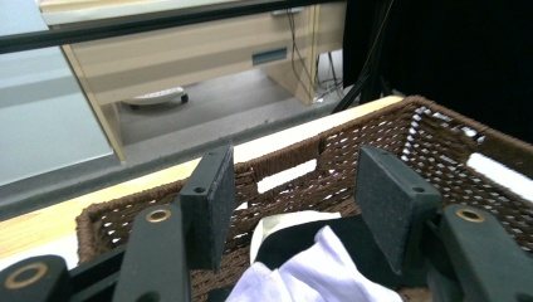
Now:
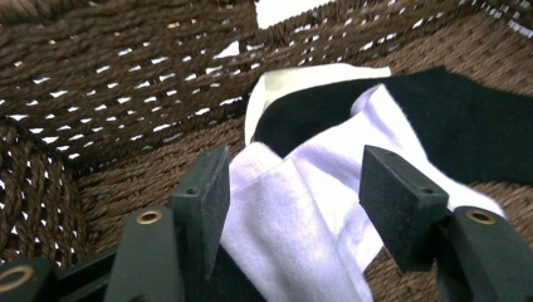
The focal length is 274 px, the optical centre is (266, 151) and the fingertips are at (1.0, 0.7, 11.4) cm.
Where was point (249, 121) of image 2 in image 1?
[253, 249]
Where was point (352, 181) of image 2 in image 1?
[318, 286]
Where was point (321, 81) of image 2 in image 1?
[297, 222]
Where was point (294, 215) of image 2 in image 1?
out of view
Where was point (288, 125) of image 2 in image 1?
[277, 251]
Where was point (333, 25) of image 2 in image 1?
[302, 189]
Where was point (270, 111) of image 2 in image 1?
[266, 242]
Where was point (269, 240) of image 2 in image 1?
out of view
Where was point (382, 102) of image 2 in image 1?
[329, 235]
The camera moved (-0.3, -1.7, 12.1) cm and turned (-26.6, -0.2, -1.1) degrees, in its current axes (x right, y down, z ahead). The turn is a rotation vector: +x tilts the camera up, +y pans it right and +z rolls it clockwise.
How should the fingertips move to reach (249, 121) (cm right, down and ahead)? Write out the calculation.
Match in image 1: (253, 249)
Lens distortion: small
Corrected for the turn = (253, 249) rotated by (26.6, 0.2, 1.1) degrees = (254, 118)
Parallax in x = 254 − 249 = 5 px, too small to triangulate
Depth by eye ≈ 18.3 cm
Right of the camera = (x − centre x) × depth / focal length = (249 − 266) × 18.3 / 274 = -1.1 cm
Down from the camera = (y − centre y) × depth / focal length = (121 − 151) × 18.3 / 274 = -2.0 cm
From the fingertips = (right, down, depth) − fingertips = (-1.1, -2.0, 18.3) − (1.0, 0.7, 11.4) = (-2.1, -2.7, 6.9) cm
Between the fingers? no
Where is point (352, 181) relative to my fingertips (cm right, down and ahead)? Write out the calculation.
Match in image 1: (318, 286)
Lens distortion: small
Corrected for the turn = (318, 286) rotated by (26.6, 0.2, 1.1) degrees = (312, 150)
Parallax in x = 312 − 352 = -40 px
Pixels from centre = 312 − 266 = 46 px
Depth = (focal length × move right − pixels from centre × move ahead) / parallax = (274 × (-0.3) − 46 × 12.1) / (-40) = (-82.2 − 556.6) / (-40) = -638.8 / (-40) = 16.0 cm
Right of the camera = (x − centre x) × depth / focal length = (352 − 266) × 16.0 / 274 = 5.0 cm
Down from the camera = (y − centre y) × depth / focal length = (181 − 151) × 16.0 / 274 = 1.8 cm
From the fingertips = (right, down, depth) − fingertips = (5.0, 1.8, 16.0) − (1.0, 0.7, 11.4) = (4.0, 1.1, 4.6) cm
Between the fingers? no
